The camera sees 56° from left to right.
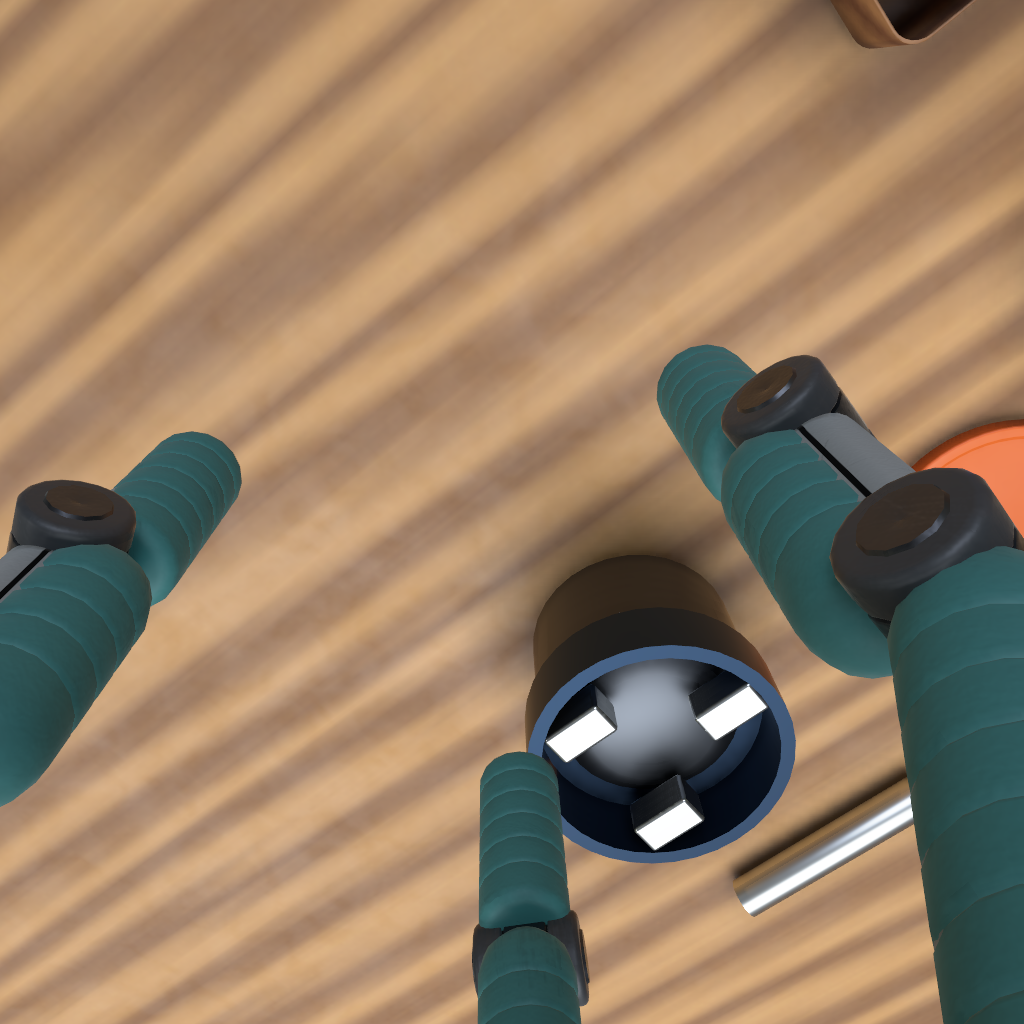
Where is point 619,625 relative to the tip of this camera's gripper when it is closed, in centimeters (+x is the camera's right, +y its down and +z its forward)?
(5.1, 3.4, 22.8)

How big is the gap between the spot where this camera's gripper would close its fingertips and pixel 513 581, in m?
0.304

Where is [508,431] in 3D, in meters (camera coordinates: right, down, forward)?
(-0.002, -0.037, 0.438)

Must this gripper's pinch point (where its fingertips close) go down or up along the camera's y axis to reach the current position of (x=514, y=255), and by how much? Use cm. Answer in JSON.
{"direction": "up", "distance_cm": 12.2}

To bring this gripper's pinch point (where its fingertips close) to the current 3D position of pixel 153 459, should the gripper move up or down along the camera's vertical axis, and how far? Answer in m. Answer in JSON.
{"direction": "up", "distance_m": 0.021}

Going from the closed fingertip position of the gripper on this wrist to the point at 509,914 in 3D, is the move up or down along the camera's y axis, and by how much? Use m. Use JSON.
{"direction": "down", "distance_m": 0.055}

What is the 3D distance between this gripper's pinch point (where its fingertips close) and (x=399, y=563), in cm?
30.2

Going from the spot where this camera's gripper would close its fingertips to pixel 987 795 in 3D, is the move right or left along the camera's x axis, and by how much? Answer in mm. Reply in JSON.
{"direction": "right", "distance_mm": 37}

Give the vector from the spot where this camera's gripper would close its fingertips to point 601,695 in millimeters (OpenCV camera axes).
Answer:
(44, 64, 234)

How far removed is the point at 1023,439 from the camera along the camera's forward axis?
436 mm

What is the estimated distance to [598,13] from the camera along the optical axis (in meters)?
0.370

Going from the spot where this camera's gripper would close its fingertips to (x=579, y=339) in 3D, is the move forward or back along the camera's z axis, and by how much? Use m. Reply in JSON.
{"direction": "forward", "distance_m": 0.255}

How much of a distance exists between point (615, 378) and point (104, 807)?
0.361 m

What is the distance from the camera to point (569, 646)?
0.401m

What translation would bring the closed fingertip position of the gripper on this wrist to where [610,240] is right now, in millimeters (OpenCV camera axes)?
(49, -128, 238)

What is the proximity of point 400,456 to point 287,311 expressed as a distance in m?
0.081

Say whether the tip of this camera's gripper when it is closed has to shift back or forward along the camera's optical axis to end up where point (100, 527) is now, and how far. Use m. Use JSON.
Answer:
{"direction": "back", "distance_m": 0.042}

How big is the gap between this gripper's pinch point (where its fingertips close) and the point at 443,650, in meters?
0.325

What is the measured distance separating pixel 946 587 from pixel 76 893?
0.589 metres

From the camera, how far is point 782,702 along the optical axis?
387 millimetres
